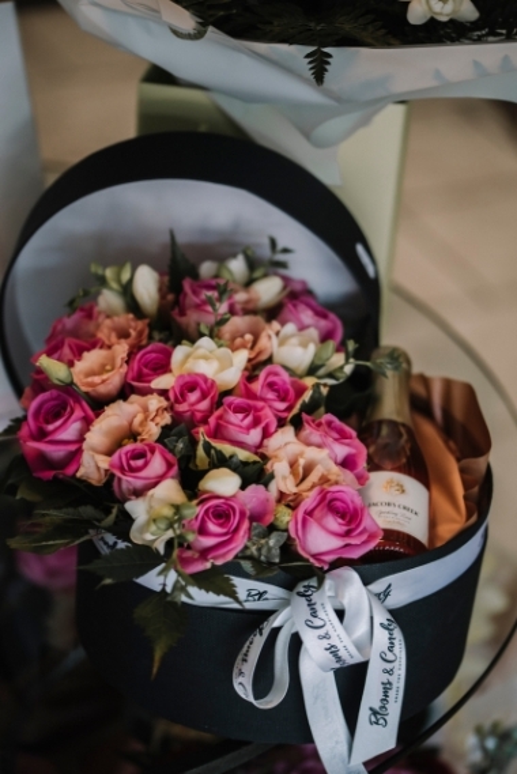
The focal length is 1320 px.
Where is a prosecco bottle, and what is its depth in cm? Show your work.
Location: (395, 467)
Edges: (387, 347), (400, 557)
Size in pixels = √((400 − 387)² + (557 − 347)²) = 210 px
True size ≈ 14.7 cm
Depth = focal length × true size ÷ size in pixels = 1320 × 14.7 ÷ 210 = 92.4 cm
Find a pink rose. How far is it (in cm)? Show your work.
Location: (334, 525)
Edges: (289, 528), (377, 525)
Size in pixels = √((377 − 289)² + (528 − 525)²) = 88 px
True size ≈ 5.3 cm
Depth = focal length × true size ÷ size in pixels = 1320 × 5.3 ÷ 88 = 79.5 cm
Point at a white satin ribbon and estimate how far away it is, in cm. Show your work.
Location: (334, 644)
Edges: (97, 546), (404, 657)
Size in pixels = √((404 − 97)² + (657 − 546)²) = 326 px
True size ≈ 20.1 cm
Depth = focal length × true size ÷ size in pixels = 1320 × 20.1 ÷ 326 = 81.4 cm
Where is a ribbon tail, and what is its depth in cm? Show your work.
Location: (381, 688)
Edges: (373, 756), (389, 612)
Size in pixels = √((389 − 373)² + (756 − 612)²) = 145 px
True size ≈ 9.0 cm
Depth = focal length × true size ÷ size in pixels = 1320 × 9.0 ÷ 145 = 81.9 cm
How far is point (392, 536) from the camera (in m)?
0.86
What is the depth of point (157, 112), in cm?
110.3
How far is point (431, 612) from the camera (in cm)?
85.1
